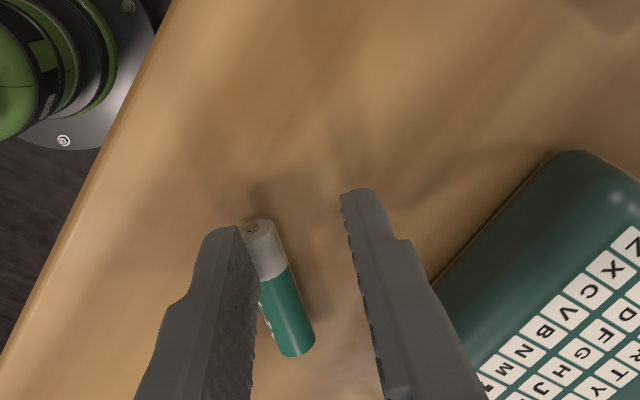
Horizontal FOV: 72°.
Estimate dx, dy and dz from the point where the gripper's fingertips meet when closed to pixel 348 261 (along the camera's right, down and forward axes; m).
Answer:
(0.018, 0.015, 0.010)

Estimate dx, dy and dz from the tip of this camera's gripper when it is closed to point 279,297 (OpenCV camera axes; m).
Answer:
(-0.006, 0.025, -0.003)

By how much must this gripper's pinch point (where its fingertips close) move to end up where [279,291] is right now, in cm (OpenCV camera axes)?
(-0.5, 2.3, -0.3)

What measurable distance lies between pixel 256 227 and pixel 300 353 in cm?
5.0

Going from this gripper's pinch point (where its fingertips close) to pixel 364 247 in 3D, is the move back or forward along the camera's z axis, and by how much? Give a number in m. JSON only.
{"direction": "back", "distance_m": 0.045}

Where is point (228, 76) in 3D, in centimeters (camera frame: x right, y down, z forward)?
(-2.6, -3.5, 12.5)

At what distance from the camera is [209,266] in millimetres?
112

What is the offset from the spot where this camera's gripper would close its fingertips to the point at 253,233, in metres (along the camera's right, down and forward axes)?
(-0.013, 0.004, -0.009)

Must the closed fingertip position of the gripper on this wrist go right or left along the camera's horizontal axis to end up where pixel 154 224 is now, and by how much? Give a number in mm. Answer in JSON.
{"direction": "left", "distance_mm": 46}

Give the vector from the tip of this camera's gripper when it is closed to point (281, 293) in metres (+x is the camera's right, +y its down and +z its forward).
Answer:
(-0.005, 0.024, -0.003)

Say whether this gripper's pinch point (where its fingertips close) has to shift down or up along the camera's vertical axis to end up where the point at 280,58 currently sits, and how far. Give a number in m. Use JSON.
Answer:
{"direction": "up", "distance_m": 0.046}

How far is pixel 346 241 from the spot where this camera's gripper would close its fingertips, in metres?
0.02

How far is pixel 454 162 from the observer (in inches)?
5.57

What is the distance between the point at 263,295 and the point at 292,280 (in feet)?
0.04

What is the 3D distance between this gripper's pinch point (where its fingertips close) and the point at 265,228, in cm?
1.3

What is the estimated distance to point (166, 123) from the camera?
0.425ft

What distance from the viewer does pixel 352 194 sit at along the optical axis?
12.4 centimetres

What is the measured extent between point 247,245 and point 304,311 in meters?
0.04

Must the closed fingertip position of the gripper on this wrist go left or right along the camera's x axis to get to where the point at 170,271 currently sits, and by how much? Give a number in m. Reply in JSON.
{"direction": "left", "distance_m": 0.044}

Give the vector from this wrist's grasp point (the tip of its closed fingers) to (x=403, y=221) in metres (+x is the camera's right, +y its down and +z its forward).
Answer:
(0.036, 0.001, 0.004)
